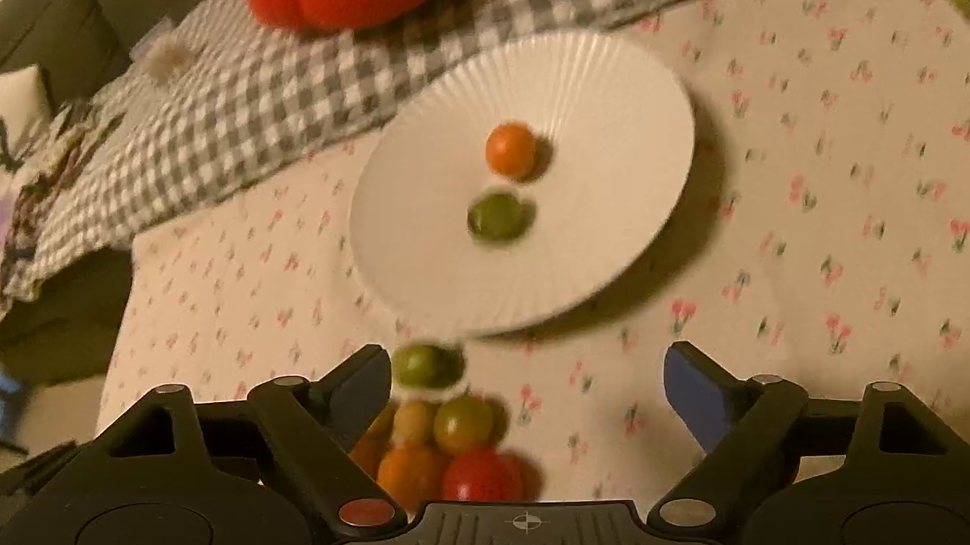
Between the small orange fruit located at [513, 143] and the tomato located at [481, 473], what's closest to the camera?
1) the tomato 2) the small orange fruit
1)
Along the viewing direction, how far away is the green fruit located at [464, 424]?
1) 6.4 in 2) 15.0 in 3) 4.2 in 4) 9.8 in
4)
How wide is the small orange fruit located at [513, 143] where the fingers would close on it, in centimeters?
3.1 cm
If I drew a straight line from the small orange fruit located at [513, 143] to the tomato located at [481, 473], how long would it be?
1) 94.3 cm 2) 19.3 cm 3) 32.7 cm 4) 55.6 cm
2)
